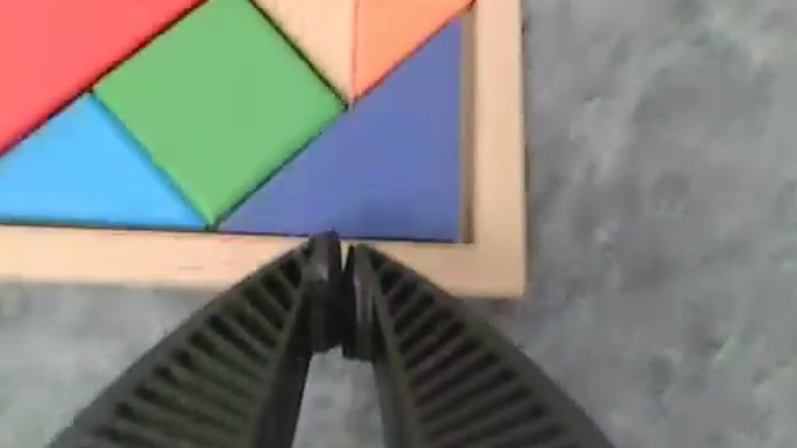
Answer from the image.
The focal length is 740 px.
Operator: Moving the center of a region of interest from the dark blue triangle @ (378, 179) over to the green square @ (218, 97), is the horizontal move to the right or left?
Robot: left
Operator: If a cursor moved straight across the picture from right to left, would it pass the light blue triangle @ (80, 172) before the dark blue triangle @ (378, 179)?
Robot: no
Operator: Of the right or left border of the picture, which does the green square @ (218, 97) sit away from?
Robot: right
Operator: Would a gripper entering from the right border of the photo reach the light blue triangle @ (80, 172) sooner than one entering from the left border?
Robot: no
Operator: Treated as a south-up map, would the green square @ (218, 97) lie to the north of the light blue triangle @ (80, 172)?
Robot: no
